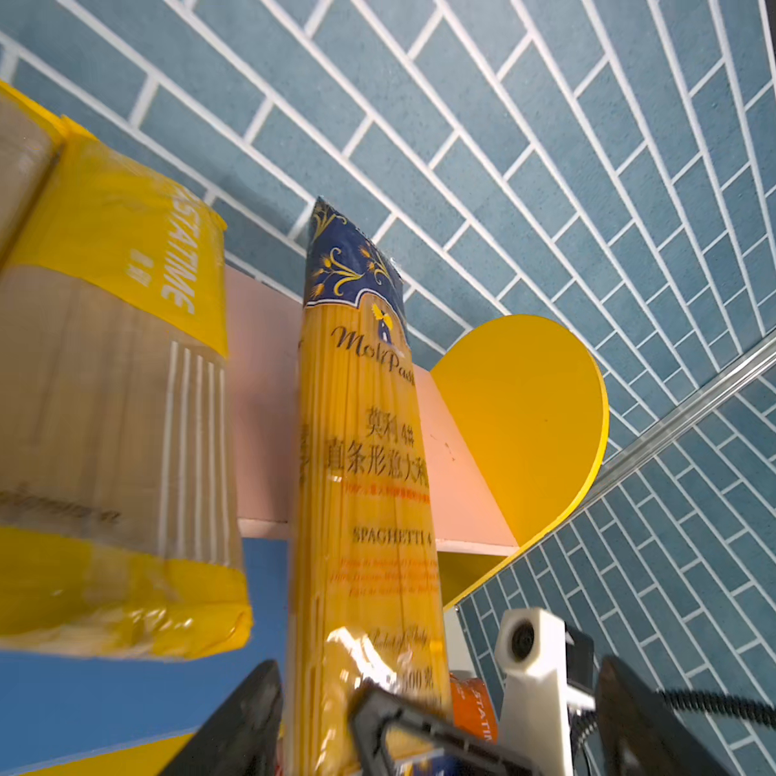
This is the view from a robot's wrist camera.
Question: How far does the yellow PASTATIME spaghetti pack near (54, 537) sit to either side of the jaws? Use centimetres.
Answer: Maybe 9.6 centimetres to the left.

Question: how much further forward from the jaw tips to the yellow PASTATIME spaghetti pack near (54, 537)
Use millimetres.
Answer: Still 27 millimetres.

